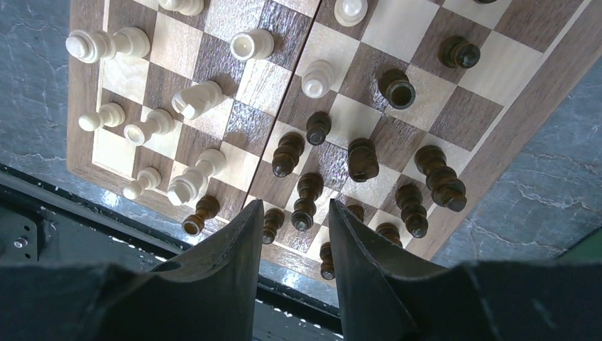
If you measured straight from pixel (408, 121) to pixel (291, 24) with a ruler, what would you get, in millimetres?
approx. 89 millimetres
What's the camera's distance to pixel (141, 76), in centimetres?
approx. 19.8 centimetres
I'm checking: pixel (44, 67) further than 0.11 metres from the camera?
yes
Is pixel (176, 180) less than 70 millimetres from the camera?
no
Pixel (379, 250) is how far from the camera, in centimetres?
approx. 8.6 centimetres
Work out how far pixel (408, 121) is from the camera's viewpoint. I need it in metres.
approx. 0.184 metres
